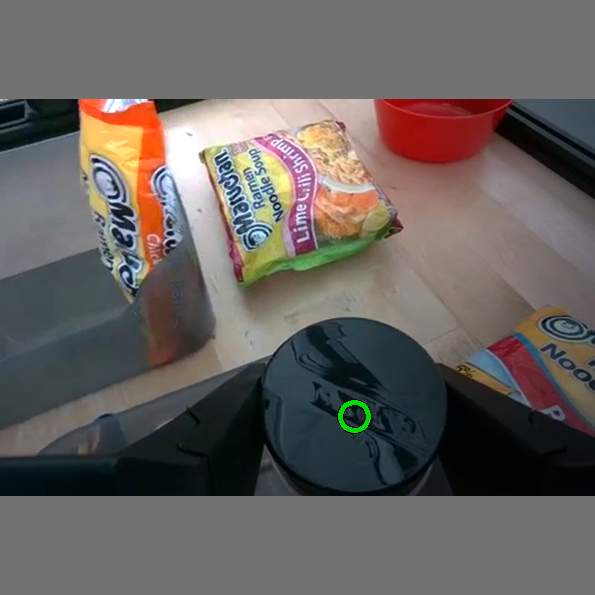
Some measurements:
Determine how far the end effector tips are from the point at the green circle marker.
Roughly 2.6 centimetres.

